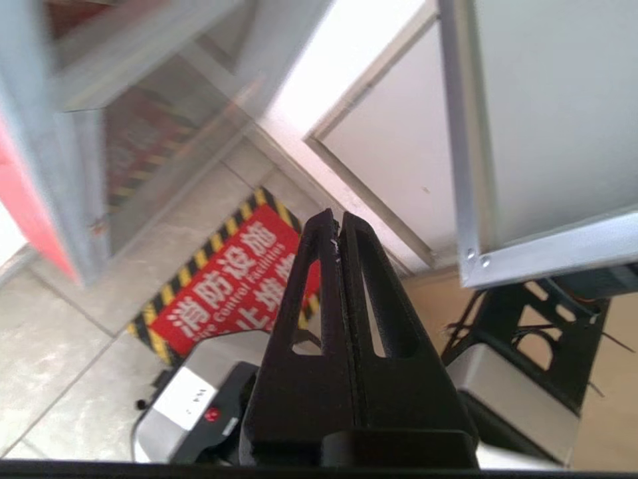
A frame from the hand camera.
the white card real width: 3.9 inches
